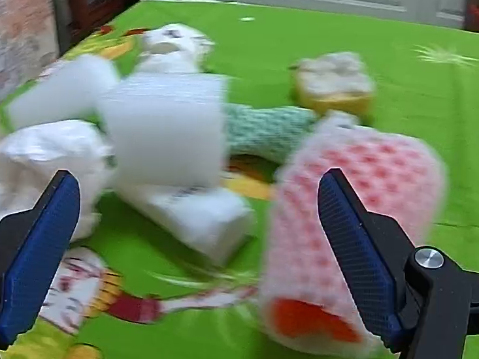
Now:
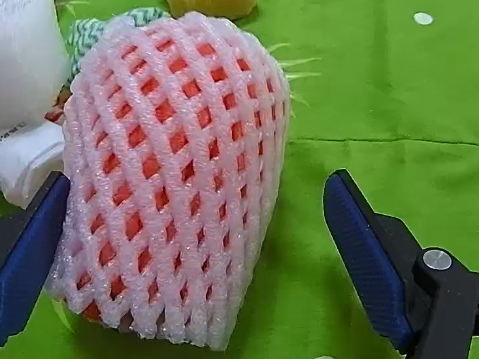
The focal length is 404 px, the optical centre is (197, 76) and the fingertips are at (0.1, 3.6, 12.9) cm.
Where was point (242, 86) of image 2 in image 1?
[424, 188]
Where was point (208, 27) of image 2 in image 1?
[399, 144]
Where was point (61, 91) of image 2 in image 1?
[227, 163]
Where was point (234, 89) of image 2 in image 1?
[419, 190]
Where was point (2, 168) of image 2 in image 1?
[190, 219]
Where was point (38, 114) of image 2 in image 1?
[216, 179]
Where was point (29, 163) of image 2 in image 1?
[217, 217]
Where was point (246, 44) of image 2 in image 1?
[424, 158]
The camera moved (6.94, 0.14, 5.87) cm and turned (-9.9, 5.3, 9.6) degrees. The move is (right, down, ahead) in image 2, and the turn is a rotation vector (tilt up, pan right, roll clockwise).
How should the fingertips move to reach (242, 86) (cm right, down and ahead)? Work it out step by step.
Match in image 1: (424, 188)
Lens distortion: too large to triangulate
Depth by eye ≈ 11.3 cm
Right of the camera = (x − centre x) × depth / focal length = (242 − 197) × 11.3 / 404 = 1.3 cm
Down from the camera = (y − centre y) × depth / focal length = (86 − 76) × 11.3 / 404 = 0.3 cm
From the fingertips = (right, down, depth) − fingertips = (1.3, 0.3, 11.3) − (0.1, 3.6, 12.9) = (1.2, -3.3, -1.6) cm
Is that point where the fingertips would close? no
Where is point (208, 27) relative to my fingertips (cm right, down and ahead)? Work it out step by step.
Match in image 1: (399, 144)
Lens distortion: too large to triangulate
Depth by eye ≈ 12.2 cm
Right of the camera = (x − centre x) × depth / focal length = (208 − 197) × 12.2 / 404 = 0.3 cm
Down from the camera = (y − centre y) × depth / focal length = (27 − 76) × 12.2 / 404 = -1.5 cm
From the fingertips = (right, down, depth) − fingertips = (0.3, -1.5, 12.2) − (0.1, 3.6, 12.9) = (0.2, -5.1, -0.7) cm
Is that point where the fingertips would close? no
